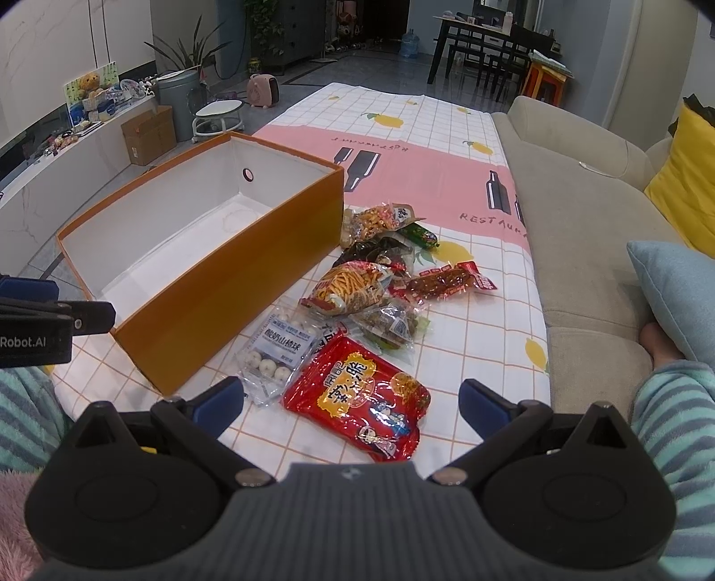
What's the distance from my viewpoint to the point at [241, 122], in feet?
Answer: About 5.2 ft.
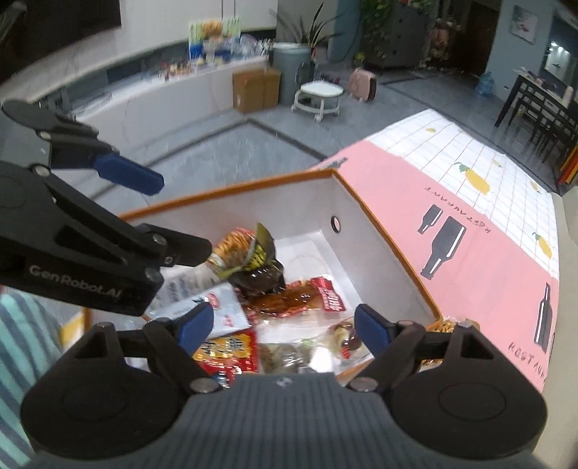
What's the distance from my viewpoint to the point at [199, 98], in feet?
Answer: About 4.5 ft.
